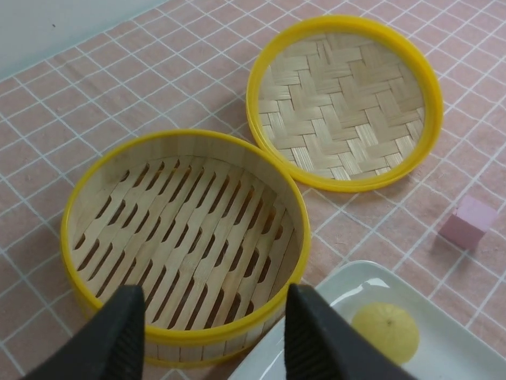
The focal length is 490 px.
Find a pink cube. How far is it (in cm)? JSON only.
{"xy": [467, 224], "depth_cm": 48.4}
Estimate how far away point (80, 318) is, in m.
0.44
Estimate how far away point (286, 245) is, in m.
0.46
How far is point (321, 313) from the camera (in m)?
0.10
